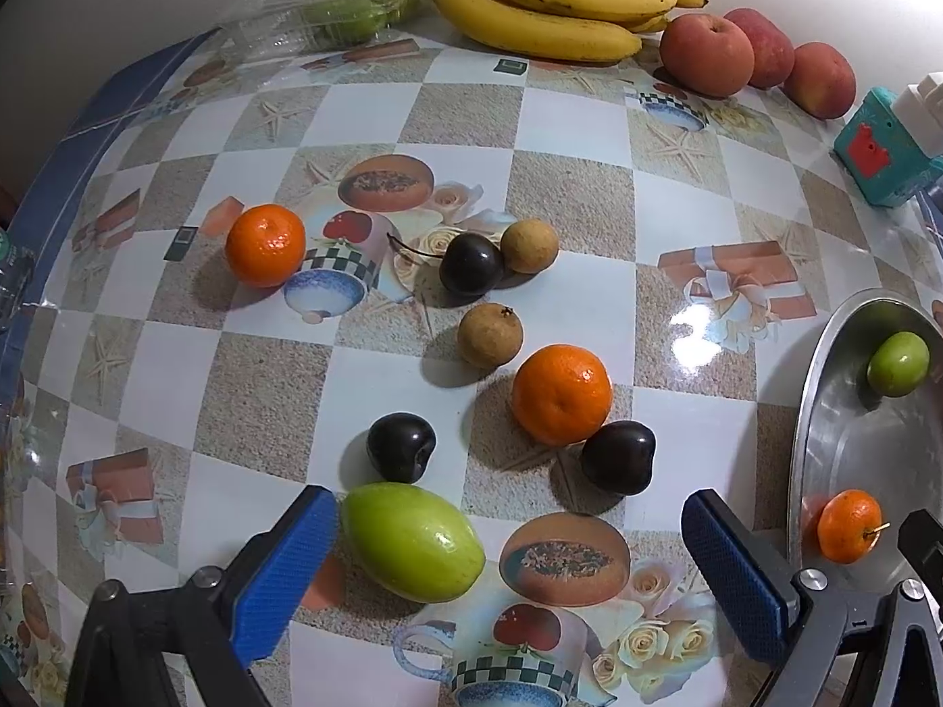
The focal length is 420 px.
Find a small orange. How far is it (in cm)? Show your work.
Position in the image: (561, 399)
Edges: (526, 430), (598, 358)
Span in the image = √((598 - 526)² + (430 - 358)²) = 102 px
Actual span ≈ 3.6 cm
Distance = focal length · actual span / span in the image = 420 · 3.6 / 102 = 14.8 cm
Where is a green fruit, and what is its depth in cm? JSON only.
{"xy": [406, 536], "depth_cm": 12.1}
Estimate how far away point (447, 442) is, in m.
0.165
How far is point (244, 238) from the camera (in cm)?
15.1
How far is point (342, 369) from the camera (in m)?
0.171
